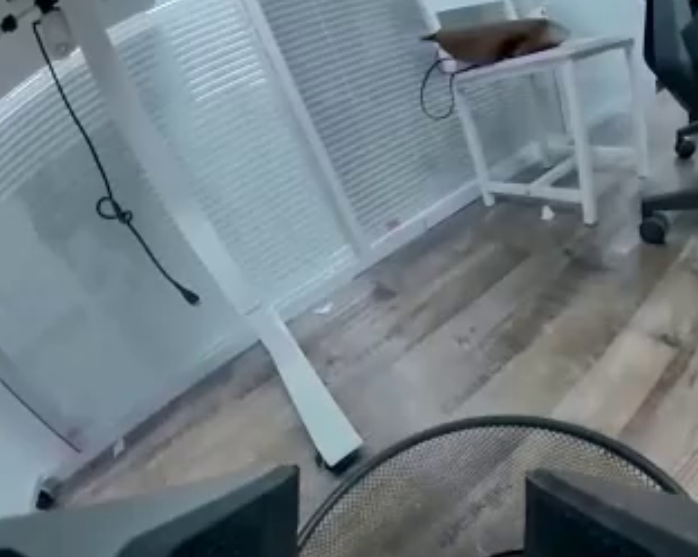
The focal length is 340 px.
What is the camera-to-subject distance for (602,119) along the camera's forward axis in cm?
133.8

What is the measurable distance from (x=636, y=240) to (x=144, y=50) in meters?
1.219

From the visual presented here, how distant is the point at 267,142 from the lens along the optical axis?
860 millimetres

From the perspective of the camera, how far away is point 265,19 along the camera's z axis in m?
0.757

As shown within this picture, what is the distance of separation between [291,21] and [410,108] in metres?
0.420

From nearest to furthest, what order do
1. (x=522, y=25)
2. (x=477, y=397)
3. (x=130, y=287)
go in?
(x=477, y=397)
(x=522, y=25)
(x=130, y=287)

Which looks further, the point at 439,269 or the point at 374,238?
the point at 374,238

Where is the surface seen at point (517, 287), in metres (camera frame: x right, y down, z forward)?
(0.357, 0.015, 0.657)

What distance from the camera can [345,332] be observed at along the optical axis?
809 mm

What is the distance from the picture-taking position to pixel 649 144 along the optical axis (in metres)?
0.940

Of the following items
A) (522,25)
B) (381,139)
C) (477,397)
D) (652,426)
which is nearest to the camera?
(652,426)

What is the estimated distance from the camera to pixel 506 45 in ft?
2.068

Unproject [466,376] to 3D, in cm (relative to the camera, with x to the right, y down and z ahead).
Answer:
(19.8, 16.8, 53.3)

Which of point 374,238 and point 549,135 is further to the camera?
point 549,135

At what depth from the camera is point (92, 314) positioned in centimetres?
78.5

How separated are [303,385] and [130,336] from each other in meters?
0.550

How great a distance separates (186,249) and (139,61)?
18.68 inches

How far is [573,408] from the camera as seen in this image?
0.388 metres

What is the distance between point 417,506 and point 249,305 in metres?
0.430

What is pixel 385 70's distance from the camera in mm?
916

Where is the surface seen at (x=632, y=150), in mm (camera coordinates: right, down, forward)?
(837, -412, 782)

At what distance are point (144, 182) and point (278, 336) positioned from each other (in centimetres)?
50.1

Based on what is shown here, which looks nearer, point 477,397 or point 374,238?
point 477,397
